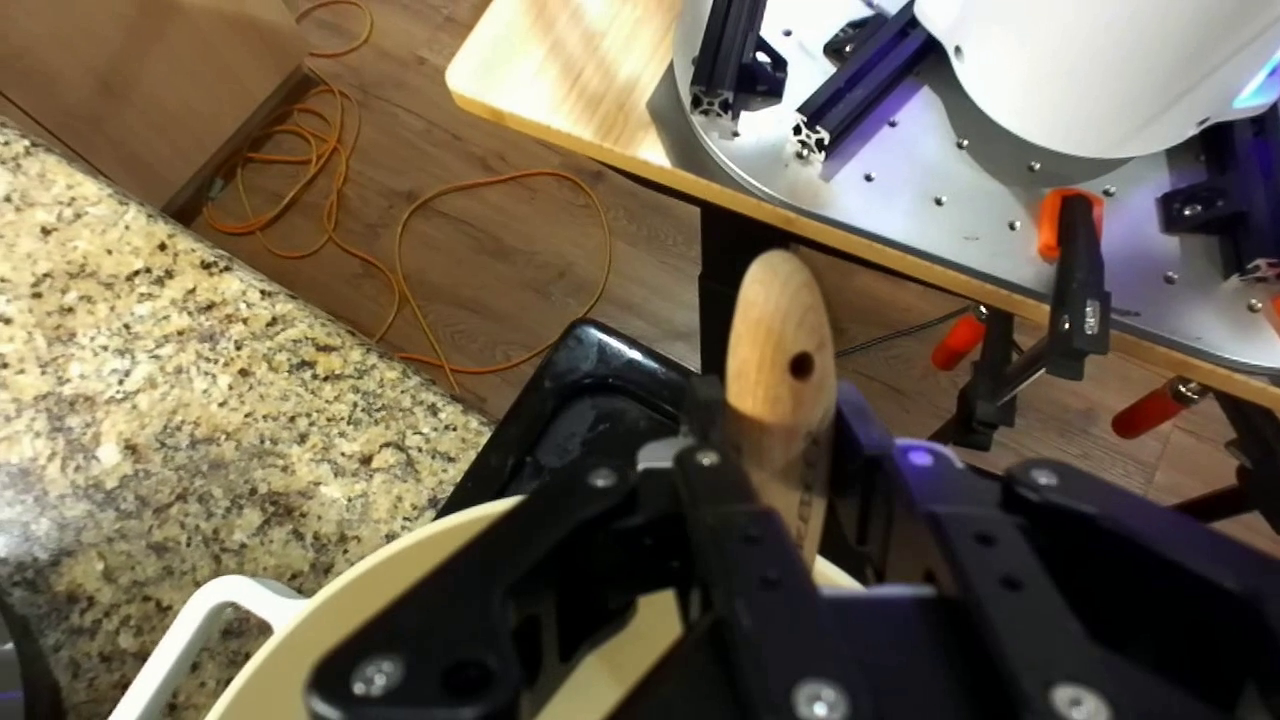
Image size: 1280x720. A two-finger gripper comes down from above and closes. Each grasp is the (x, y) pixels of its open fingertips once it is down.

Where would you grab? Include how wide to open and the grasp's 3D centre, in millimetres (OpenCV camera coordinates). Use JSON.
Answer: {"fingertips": [[1017, 282], [1116, 301]], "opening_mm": 47, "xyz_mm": [212, -35, 368]}

